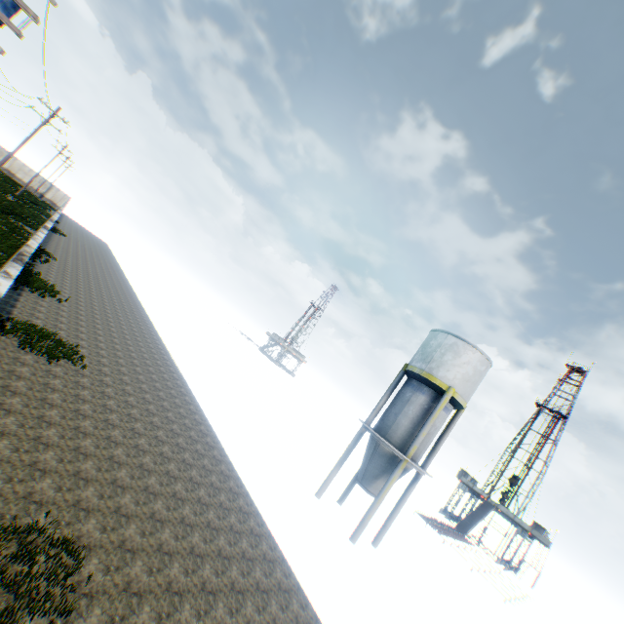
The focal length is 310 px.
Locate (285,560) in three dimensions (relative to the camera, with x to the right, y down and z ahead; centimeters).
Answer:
(-93, 863, 1085)

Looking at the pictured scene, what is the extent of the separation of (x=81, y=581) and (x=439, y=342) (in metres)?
18.3

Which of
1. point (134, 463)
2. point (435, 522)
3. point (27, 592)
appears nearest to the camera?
point (27, 592)

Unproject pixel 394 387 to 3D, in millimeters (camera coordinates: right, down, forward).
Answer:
(5252, 4817, 19891)

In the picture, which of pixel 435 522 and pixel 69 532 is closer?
pixel 69 532

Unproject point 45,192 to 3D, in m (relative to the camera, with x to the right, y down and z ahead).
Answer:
(-52.67, -23.59, 61.62)

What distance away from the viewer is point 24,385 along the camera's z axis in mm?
9641

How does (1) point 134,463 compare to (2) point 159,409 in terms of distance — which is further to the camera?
(2) point 159,409

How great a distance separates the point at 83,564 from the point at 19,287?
15.9 metres

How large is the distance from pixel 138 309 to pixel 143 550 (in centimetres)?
2836

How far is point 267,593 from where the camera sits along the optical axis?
888cm

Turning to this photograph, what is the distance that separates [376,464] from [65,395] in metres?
15.5

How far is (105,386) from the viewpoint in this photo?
42.8 ft

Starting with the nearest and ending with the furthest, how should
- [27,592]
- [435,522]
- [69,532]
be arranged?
[27,592], [69,532], [435,522]

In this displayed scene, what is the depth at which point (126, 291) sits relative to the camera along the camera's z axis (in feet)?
118

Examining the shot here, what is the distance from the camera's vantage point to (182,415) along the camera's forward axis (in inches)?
620

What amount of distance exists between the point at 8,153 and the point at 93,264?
43.6m

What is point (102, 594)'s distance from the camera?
592 centimetres

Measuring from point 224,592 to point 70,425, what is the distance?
647 centimetres

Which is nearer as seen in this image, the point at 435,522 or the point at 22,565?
the point at 22,565

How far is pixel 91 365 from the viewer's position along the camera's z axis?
13836 millimetres

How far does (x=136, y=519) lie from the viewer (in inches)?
316

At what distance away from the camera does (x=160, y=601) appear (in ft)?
21.5
